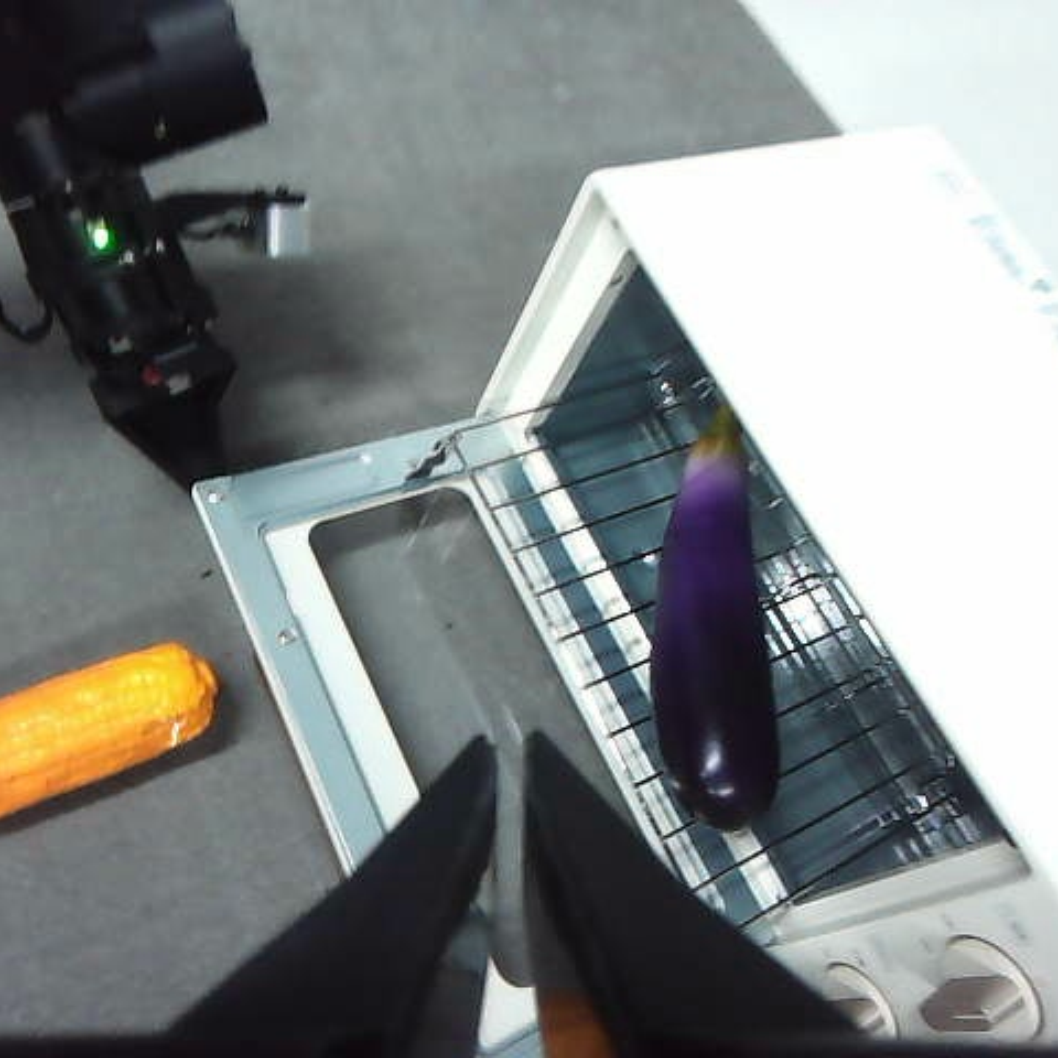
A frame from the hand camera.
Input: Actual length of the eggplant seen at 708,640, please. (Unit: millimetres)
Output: 175 mm
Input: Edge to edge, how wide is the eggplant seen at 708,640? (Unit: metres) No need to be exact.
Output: 0.05 m
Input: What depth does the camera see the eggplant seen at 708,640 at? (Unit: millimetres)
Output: 418 mm
